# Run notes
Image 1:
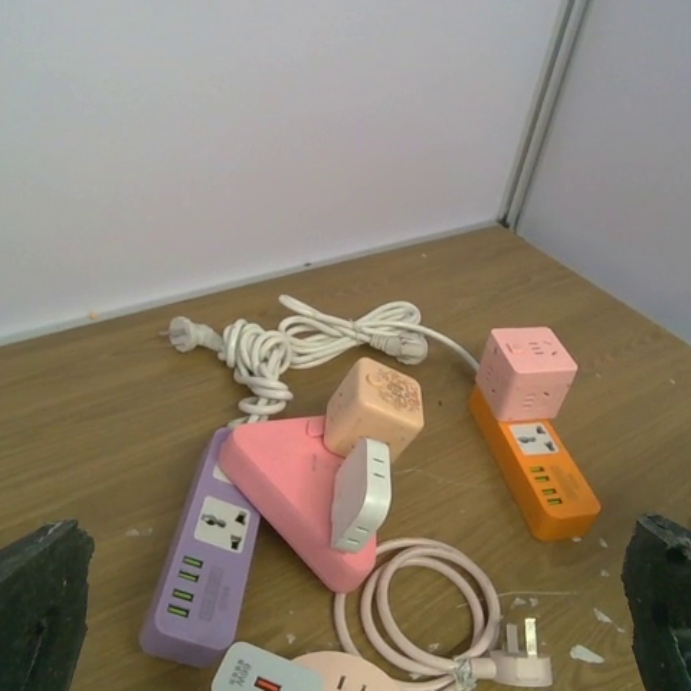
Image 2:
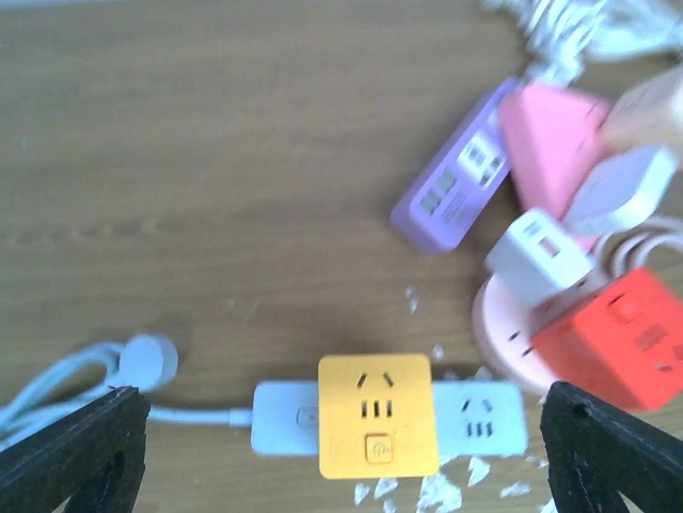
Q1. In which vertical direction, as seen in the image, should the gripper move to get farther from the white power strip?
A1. up

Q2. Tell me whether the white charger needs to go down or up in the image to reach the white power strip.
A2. down

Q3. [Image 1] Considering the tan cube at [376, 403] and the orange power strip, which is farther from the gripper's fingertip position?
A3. the orange power strip

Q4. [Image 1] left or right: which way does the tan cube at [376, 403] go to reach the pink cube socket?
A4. right

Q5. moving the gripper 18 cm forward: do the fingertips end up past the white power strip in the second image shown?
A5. yes

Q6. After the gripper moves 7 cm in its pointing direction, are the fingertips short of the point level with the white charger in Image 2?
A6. yes

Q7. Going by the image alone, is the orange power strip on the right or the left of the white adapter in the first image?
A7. right

